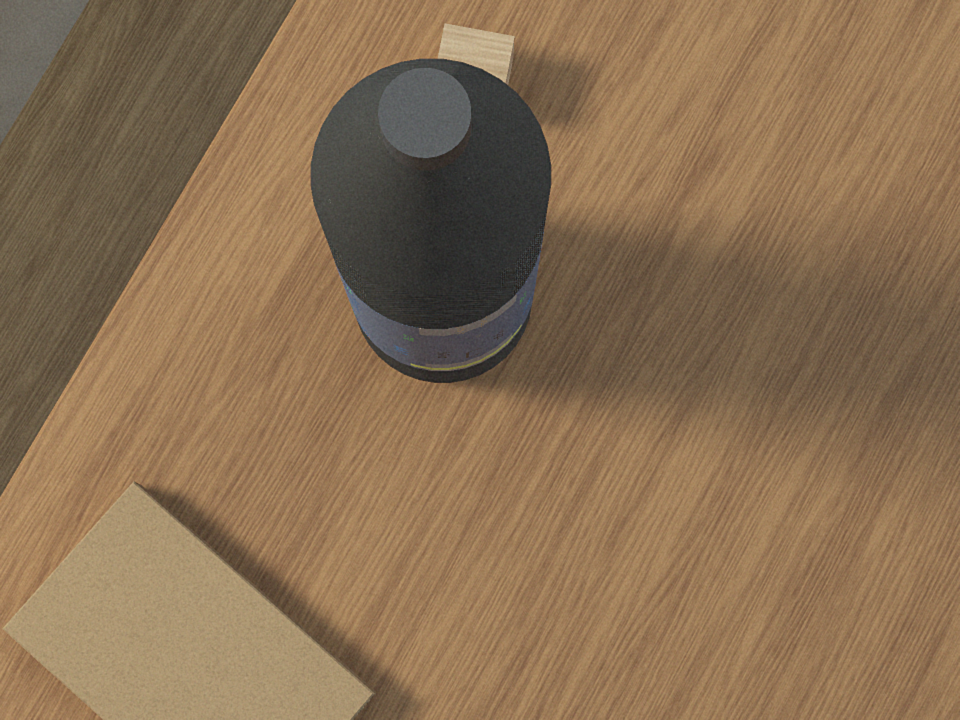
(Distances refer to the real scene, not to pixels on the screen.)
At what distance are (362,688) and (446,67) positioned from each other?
1.057ft

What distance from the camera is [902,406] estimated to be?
2.908 ft

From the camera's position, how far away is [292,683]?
84.5 cm

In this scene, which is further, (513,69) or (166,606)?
(513,69)

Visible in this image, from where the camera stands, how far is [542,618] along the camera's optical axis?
2.857 feet

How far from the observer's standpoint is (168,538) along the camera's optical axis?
2.807 feet

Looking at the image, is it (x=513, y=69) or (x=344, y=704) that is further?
(x=513, y=69)

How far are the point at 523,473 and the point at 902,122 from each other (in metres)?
0.258

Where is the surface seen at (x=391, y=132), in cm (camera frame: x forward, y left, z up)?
(58.6, 2.8, 7.3)

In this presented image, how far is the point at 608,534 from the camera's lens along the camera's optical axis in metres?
0.877

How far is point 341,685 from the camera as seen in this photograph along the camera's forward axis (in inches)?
33.28

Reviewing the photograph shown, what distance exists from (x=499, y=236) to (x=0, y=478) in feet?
3.493

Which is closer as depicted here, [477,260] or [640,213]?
[477,260]

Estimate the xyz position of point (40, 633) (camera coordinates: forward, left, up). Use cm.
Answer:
(84.9, 20.4, -12.7)

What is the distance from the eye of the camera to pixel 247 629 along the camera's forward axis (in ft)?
2.786

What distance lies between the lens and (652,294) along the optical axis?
0.895m

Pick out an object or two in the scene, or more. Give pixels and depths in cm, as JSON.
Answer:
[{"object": "box", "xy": [175, 630], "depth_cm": 84.9}]
